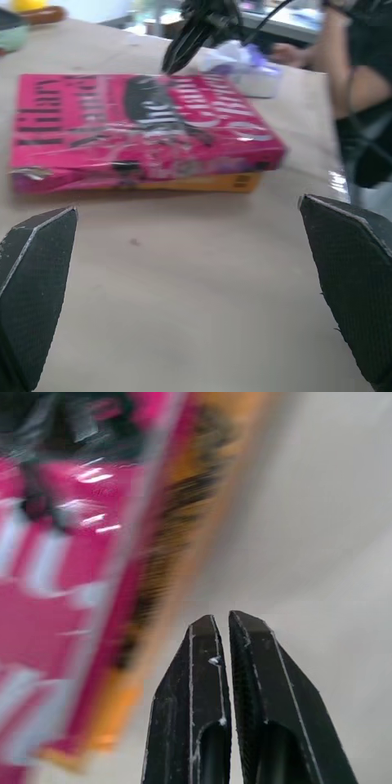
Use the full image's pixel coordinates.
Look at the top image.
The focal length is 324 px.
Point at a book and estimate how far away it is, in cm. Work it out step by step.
Pixel: (143, 122)
Endpoints: (11, 134), (275, 134)
Span in pixels = 275 - 11 = 264 px
Physical span: about 23.1 cm
Depth = focal length * physical span / span in pixels = 324 * 23.1 / 264 = 28.4 cm
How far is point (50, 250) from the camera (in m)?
0.078
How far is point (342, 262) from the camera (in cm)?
7.8
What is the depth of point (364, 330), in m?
0.069
